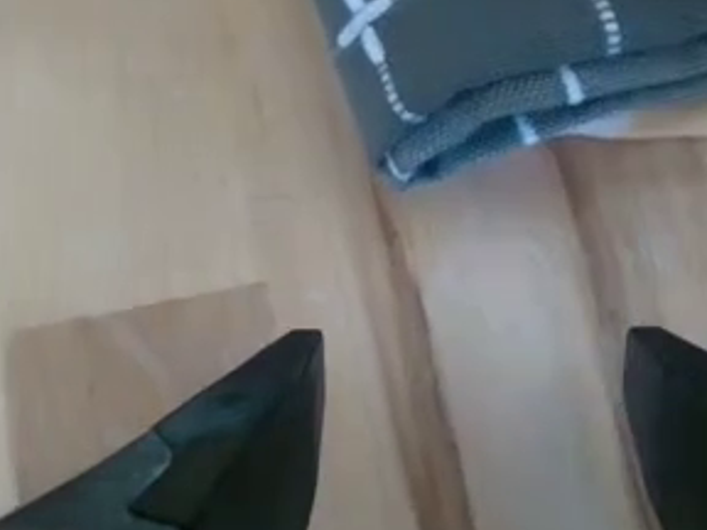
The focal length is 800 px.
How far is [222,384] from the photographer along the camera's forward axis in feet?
0.288

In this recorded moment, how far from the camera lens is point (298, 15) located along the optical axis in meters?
0.147

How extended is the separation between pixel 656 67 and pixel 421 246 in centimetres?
4.7

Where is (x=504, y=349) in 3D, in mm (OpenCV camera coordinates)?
(25, 14, 131)

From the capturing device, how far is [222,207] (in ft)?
0.456

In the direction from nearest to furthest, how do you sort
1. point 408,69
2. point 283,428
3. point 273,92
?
point 283,428 < point 408,69 < point 273,92

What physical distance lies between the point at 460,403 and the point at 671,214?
0.049 m

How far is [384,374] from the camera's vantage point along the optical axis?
0.131 meters

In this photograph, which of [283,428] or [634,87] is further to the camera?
[634,87]

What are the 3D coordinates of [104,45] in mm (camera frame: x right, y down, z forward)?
(-45, -40, 147)

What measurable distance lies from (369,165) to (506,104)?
34 mm

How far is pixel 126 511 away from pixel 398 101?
0.068 meters

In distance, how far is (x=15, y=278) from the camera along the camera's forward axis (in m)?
0.138

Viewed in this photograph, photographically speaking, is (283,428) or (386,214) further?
(386,214)

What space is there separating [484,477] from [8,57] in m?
0.112

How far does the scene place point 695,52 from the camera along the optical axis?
0.376 ft

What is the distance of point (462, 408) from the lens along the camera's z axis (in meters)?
0.129

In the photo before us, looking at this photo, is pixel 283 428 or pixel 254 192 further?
pixel 254 192

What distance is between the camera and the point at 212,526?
0.064m

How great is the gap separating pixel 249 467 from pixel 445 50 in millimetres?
66

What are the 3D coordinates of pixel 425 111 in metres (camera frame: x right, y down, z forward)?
(0.010, -0.021, 0.110)

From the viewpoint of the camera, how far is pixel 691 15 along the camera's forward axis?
0.112m

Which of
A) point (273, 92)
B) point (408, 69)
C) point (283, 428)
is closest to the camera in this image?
point (283, 428)
